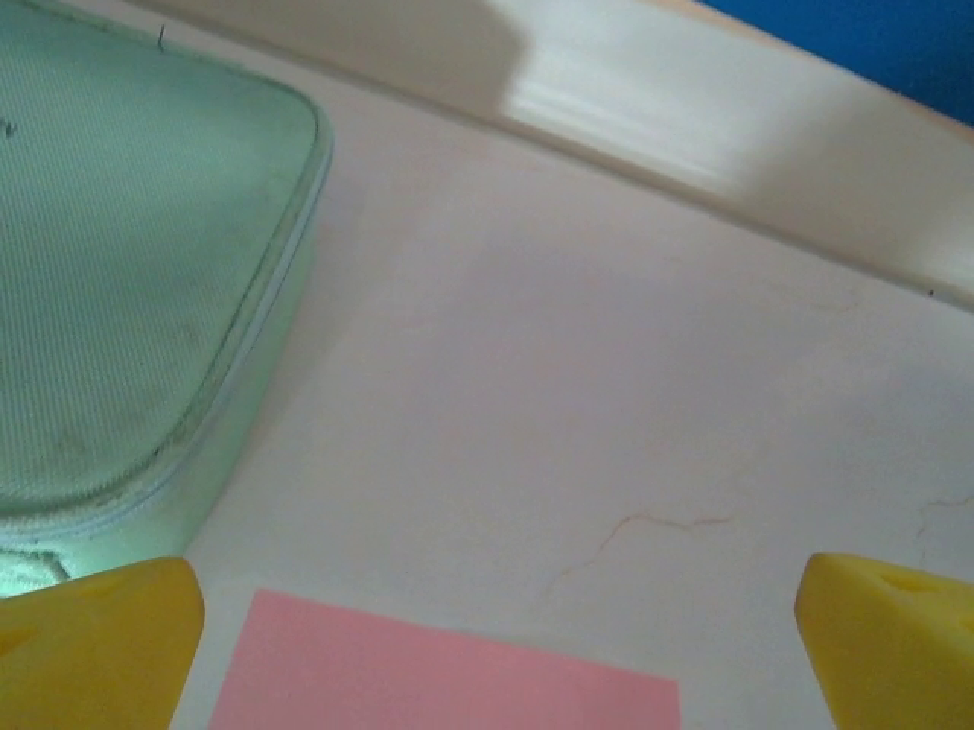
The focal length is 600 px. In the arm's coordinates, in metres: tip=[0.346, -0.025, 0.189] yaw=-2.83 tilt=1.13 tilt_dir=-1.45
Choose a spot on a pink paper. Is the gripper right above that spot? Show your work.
Pink paper: at (315, 668)
Where the gripper would land: (334, 719)
Error right in the image ≈ -0.009 m
Error up in the image ≈ 0.017 m
Image right, in the arm's axes = (cos(yaw), sin(yaw)) = (cos(-2.83), sin(-2.83)) = (-0.952, -0.307)
Image up, in the arm's axes = (-sin(yaw), cos(yaw)) = (0.307, -0.952)
Move = error right × image right + error up × image up = -0.009 × (-0.952, -0.307) + 0.017 × (0.307, -0.952) = (0.014, -0.013) m
Target = tip + move = (0.346, -0.025) + (0.014, -0.013) = (0.360, -0.038) m
Distance to move = √(0.014² + (-0.013)²) = 0.019 m
Lined up (within 0.02 m)? 0.019 < 0.02, so yes
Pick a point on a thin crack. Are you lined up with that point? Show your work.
Thin crack: at (644, 516)
Where the gripper would land: (334, 719)
Error right in the image ≈ 0.150 m
Error up in the image ≈ 0.099 m
Image right, in the arm's axes = (cos(yaw), sin(yaw)) = (cos(-2.83), sin(-2.83)) = (-0.952, -0.307)
Image up, in the arm's axes = (-sin(yaw), cos(yaw)) = (0.307, -0.952)
Move = error right × image right + error up × image up = 0.150 × (-0.952, -0.307) + 0.099 × (0.307, -0.952) = (-0.112, -0.140) m
Target = tip + move = (0.346, -0.025) + (-0.112, -0.140) = (0.234, -0.165) m
Distance to move = √((-0.112)² + (-0.140)²) = 0.179 m
Lined up (within 0.02 m)? 0.179 ≥ 0.02, so no
